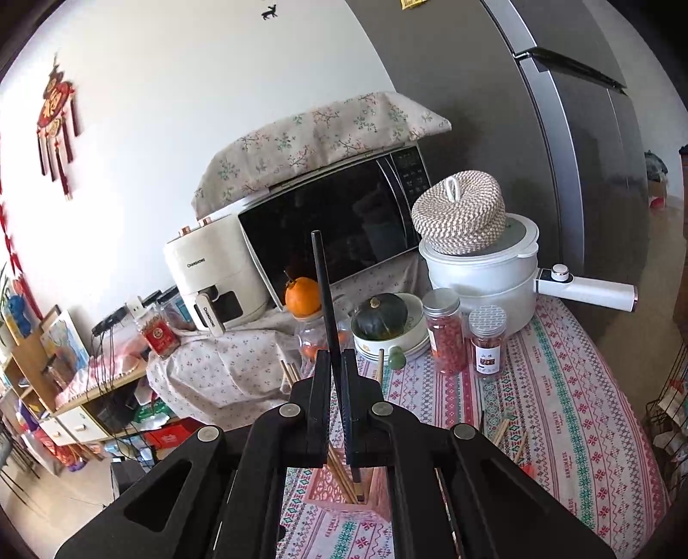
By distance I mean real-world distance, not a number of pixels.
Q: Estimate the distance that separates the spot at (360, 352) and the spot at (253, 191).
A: 0.384 m
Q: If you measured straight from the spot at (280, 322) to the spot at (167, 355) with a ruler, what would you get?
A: 0.384 m
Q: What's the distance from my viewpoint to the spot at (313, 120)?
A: 0.464 m
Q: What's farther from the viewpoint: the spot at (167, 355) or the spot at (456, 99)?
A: The spot at (167, 355)
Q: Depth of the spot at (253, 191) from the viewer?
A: 0.481 m
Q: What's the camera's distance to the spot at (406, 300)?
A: 0.535 m
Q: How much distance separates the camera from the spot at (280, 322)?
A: 0.661 m
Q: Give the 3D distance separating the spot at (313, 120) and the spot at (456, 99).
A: 0.392 m
